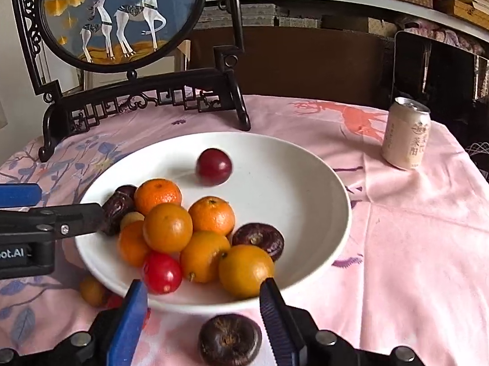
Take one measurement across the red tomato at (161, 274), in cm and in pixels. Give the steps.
Real span ~ 2.9 cm
Edges: (142, 269), (181, 279)
Span in pixels = sqrt((181 - 142)**2 + (279 - 269)**2) = 40 px
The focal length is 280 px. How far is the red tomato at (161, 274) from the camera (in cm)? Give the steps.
Depth = focal length * real span / span in pixels = 280 * 2.9 / 40 = 20.3 cm
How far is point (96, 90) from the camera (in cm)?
45.6
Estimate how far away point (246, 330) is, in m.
0.164
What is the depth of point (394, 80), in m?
0.737
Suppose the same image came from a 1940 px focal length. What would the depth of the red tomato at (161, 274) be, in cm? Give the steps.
Depth = focal length * real span / span in pixels = 1940 * 2.9 / 40 = 140.7 cm
